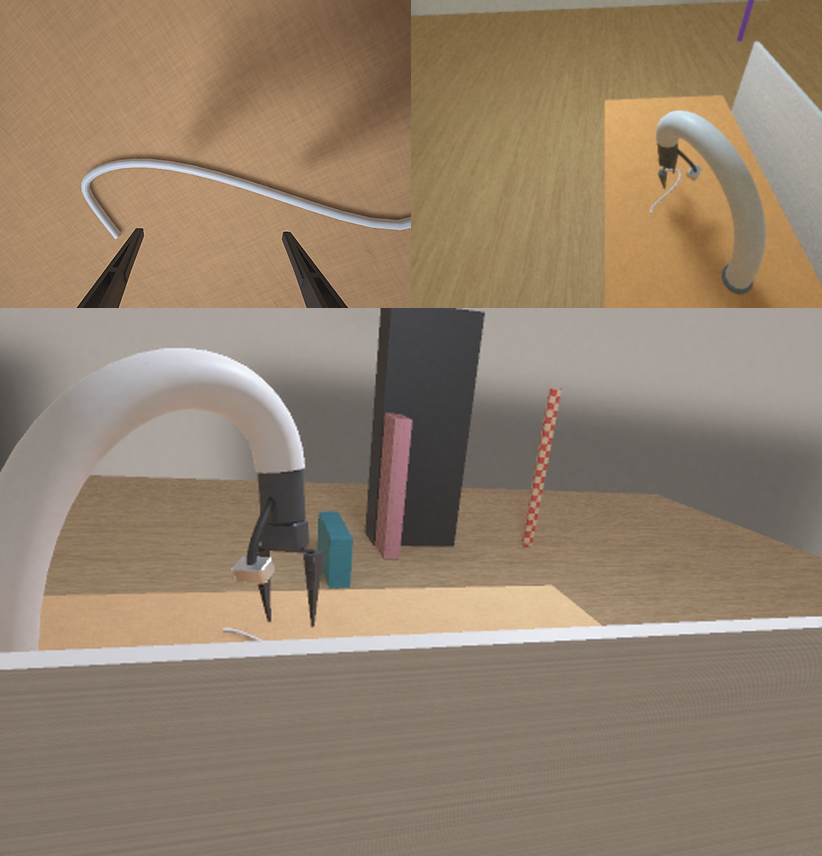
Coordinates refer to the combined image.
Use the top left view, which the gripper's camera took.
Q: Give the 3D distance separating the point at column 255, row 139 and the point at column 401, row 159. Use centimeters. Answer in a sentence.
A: My estimate is 9 centimeters.
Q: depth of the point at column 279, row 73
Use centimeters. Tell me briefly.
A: Close to 15 centimeters.
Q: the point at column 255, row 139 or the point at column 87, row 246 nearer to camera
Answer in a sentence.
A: The closer one is the point at column 255, row 139.
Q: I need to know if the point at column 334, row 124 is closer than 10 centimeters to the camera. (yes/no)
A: no
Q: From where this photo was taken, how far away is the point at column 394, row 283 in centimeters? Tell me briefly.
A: 18 centimeters or so.
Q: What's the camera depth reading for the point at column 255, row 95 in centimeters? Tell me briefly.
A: Approximately 15 centimeters.
